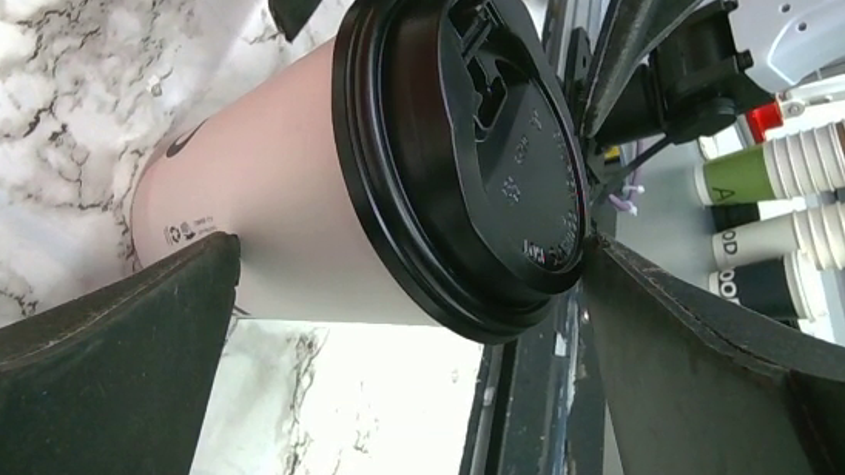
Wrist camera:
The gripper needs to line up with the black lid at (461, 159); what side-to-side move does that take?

Right 1.2 cm.

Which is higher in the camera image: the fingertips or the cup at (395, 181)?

The cup at (395, 181).

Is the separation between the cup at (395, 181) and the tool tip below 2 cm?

No.

